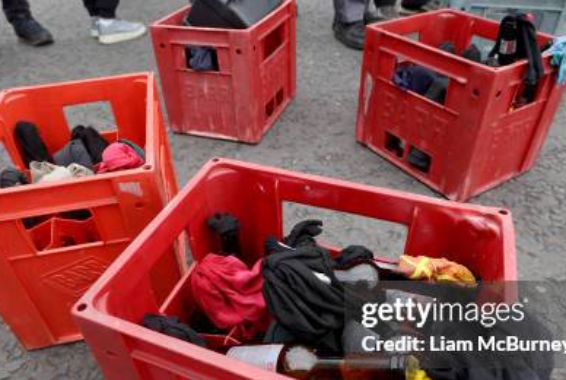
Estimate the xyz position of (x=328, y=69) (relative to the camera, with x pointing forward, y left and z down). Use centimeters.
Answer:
(288, -27, -73)

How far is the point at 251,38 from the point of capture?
1869mm

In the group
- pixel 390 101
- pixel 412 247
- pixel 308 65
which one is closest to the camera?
pixel 412 247

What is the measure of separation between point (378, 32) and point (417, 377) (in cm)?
140

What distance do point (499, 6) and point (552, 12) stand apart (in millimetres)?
296

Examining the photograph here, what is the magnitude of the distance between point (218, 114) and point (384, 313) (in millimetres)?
1442

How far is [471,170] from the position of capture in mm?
1691

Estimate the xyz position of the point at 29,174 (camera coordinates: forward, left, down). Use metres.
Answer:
(1.37, 0.77, -0.05)

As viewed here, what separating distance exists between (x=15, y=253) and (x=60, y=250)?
10cm

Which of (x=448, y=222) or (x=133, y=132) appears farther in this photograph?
(x=133, y=132)

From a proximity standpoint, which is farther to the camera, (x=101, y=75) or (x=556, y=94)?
(x=101, y=75)

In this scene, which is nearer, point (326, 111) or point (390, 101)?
point (390, 101)

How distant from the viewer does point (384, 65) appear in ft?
6.13

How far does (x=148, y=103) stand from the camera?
127 centimetres

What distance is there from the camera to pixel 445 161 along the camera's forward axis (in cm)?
175

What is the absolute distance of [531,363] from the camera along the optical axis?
0.68m

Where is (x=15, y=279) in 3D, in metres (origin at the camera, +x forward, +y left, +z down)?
(1.08, 0.65, 0.22)

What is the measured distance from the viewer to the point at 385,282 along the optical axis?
3.31 feet

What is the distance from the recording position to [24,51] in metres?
3.20

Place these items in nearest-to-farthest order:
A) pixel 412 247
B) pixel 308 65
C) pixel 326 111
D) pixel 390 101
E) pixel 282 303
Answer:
pixel 282 303 → pixel 412 247 → pixel 390 101 → pixel 326 111 → pixel 308 65

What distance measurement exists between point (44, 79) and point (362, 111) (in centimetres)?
200

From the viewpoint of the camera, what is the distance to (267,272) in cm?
96

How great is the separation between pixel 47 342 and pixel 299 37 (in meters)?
2.70
